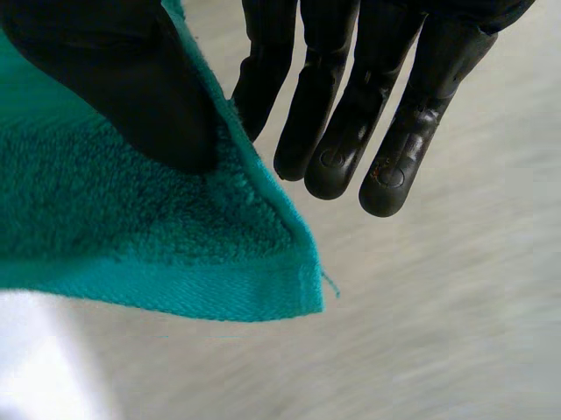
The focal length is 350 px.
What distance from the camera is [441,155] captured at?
1.941 ft

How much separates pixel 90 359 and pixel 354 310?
17.67 inches

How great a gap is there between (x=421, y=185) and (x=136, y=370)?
57.4 cm

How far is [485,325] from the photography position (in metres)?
0.608

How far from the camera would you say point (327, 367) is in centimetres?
59.3

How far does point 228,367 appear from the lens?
1.910 ft

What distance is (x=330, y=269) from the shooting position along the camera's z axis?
587mm

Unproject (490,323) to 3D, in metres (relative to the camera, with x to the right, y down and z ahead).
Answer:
(0.379, 0.207, 0.608)

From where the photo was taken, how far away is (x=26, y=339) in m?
0.475

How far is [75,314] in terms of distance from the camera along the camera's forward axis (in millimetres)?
562

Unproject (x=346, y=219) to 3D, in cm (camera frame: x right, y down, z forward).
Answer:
(11.7, 2.0, 58.5)

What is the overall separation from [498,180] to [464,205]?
0.076m

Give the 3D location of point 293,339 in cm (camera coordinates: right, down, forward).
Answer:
(2.7, 22.7, 58.7)

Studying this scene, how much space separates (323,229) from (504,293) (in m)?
0.346

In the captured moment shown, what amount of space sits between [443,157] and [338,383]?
1.413 feet

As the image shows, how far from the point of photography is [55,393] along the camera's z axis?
1.598 ft

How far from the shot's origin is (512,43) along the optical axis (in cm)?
59.3

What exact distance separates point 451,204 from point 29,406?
2.264 feet
